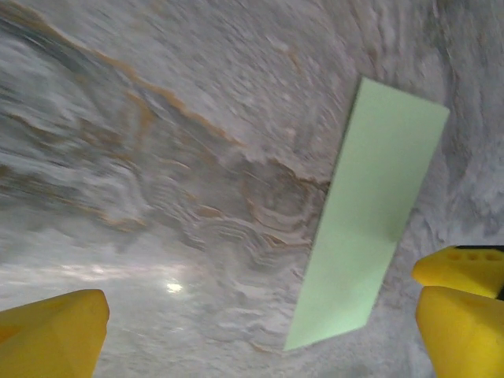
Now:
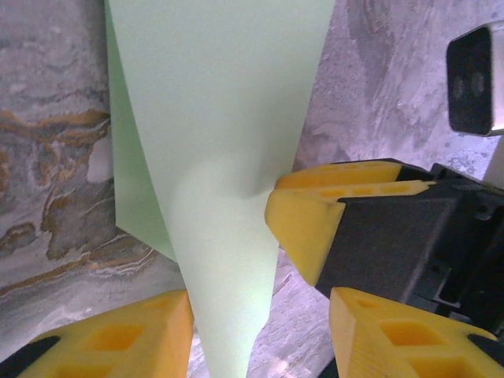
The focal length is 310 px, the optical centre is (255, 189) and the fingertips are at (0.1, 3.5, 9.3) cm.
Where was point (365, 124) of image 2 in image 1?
[444, 206]
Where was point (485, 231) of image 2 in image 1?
out of view
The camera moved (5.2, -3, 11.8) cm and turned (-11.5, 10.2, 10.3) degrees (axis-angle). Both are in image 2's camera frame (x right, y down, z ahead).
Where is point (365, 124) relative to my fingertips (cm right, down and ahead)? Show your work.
Same point in image 1: (444, 206)
Lens distortion: small
With the camera's turn undone = (444, 206) rotated by (11.5, -10.2, -10.3) degrees = (372, 118)
Disparity in x = 372 − 365 = 7 px, too small to triangulate
Depth by eye ≈ 22.5 cm
Right of the camera = (x − centre x) × depth ÷ focal length = (365 − 255) × 22.5 ÷ 310 = 8.0 cm
Down from the camera = (y − centre y) × depth ÷ focal length = (124 − 189) × 22.5 ÷ 310 = -4.7 cm
From the fingertips = (right, down, depth) − fingertips = (8.0, -4.7, 22.5) − (0.1, 3.5, 9.3) = (7.9, -8.2, 13.2) cm
Between the fingers? no
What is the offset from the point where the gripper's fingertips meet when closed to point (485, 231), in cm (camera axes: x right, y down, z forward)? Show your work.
Same point in image 1: out of view, so can't triangulate
Depth by eye ≈ 10.7 cm
Right of the camera = (x − centre x) × depth ÷ focal length = (485 − 255) × 10.7 ÷ 310 = 7.9 cm
Down from the camera = (y − centre y) × depth ÷ focal length = (231 − 189) × 10.7 ÷ 310 = 1.4 cm
From the fingertips = (right, down, depth) − fingertips = (7.9, 1.4, 10.7) − (0.1, 3.5, 9.3) = (7.8, -2.1, 1.4) cm
Between the fingers? no
